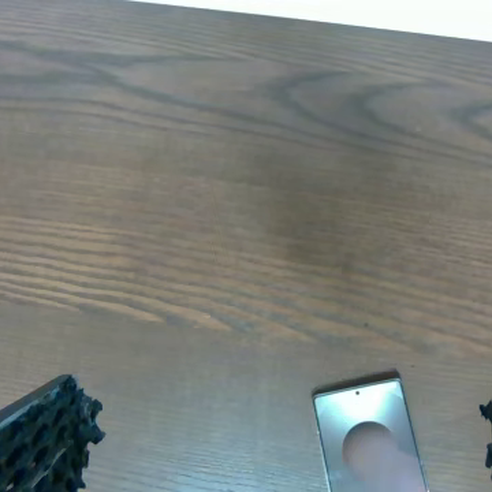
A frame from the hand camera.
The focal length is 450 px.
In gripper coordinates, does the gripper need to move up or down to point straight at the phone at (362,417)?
Down
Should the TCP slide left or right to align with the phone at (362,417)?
Right
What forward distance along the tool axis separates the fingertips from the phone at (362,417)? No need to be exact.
Approximately 20 centimetres
